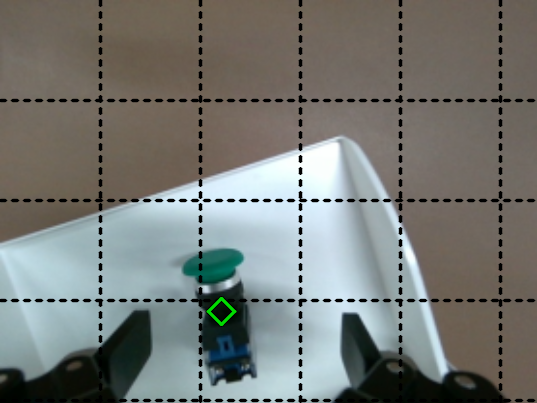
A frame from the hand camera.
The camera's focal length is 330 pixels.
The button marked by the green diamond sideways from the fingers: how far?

left: 21 mm

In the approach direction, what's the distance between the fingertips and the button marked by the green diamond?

46 mm

